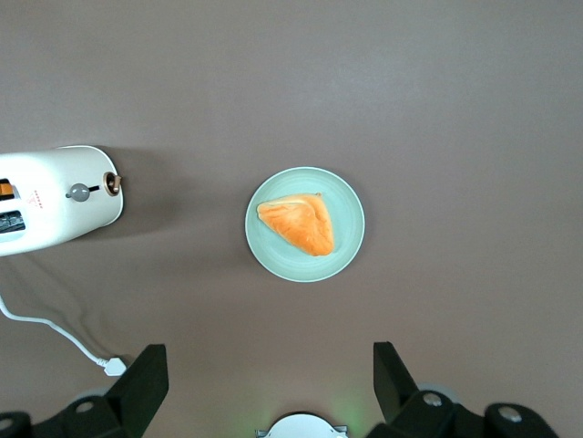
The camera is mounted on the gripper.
Need the vertical delta between the gripper's pointing axis and the toaster button near [81, 191] in end-effector coordinates. In centimetres, please. Answer in JSON. Count down as positive.
=> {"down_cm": -5.2}
Tell me the along-axis distance from the gripper's tips to the toaster button near [81, 191]. In centimetres, please. Answer in JSON.
=> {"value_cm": 30.5}
left or right to line up w/ the toaster button near [81, 191]? Answer in JSON.
=> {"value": "left"}
